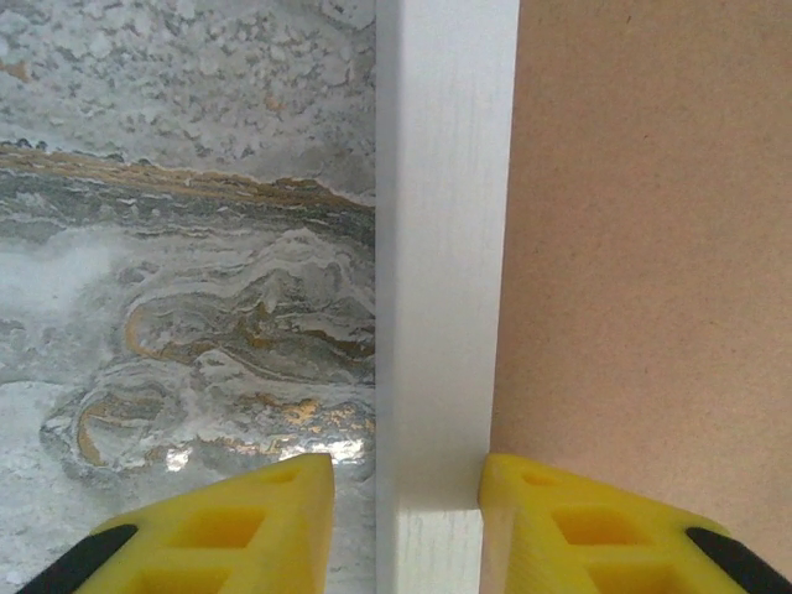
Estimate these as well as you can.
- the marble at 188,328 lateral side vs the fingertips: left
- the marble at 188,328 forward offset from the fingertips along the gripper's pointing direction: 18 millimetres
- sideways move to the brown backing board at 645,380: 60 millimetres to the right
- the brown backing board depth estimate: 123 millimetres
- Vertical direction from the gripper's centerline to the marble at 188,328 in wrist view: up
